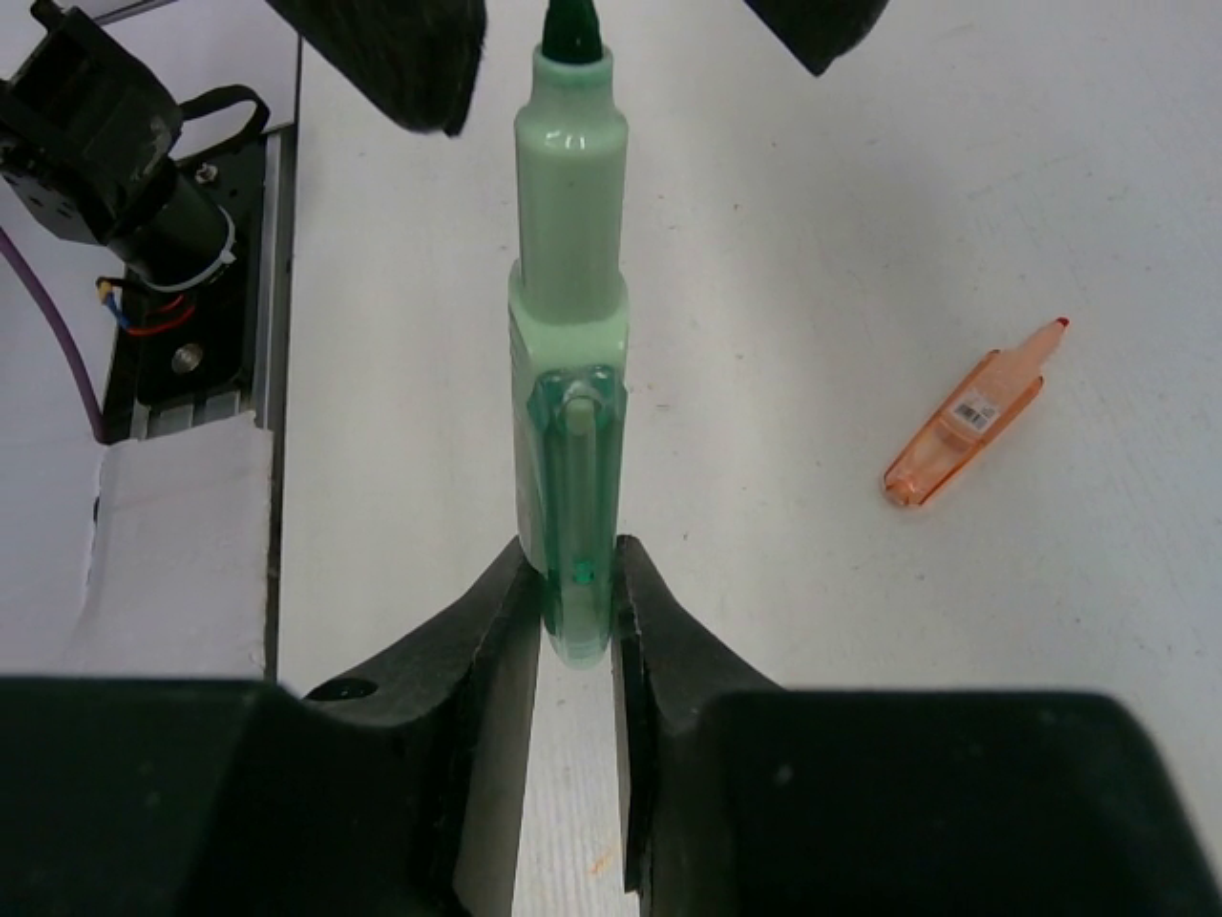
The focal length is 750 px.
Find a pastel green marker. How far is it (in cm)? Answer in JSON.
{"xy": [569, 365], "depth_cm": 8.8}
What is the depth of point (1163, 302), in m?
0.333
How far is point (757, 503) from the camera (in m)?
0.334
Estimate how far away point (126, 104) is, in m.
0.358
